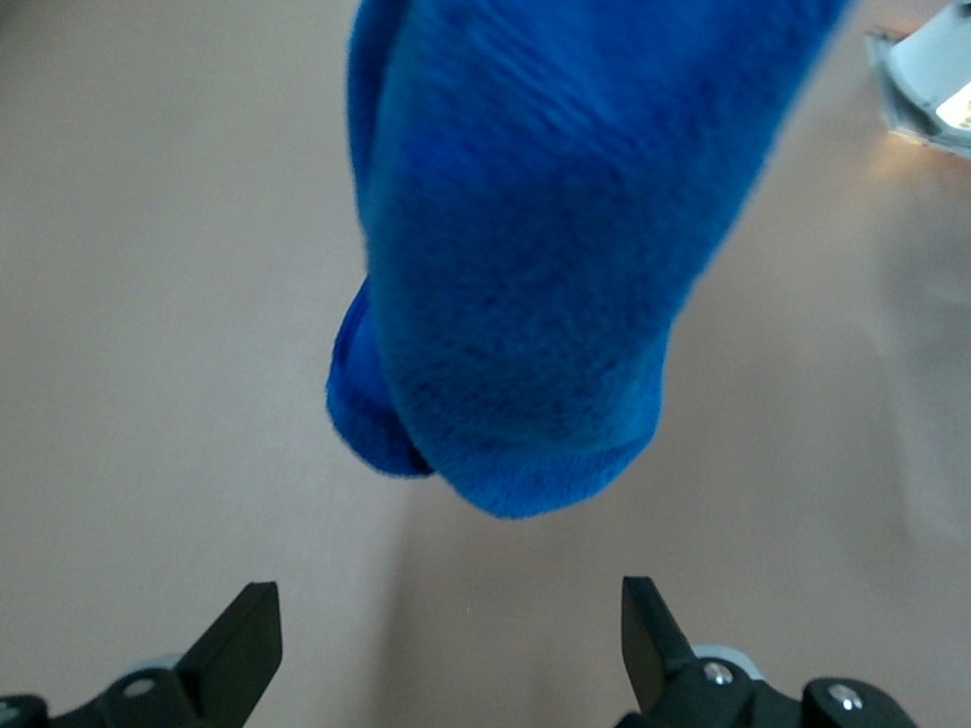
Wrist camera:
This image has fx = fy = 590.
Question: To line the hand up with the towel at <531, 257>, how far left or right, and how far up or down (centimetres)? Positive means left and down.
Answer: [-1.9, -8.9]

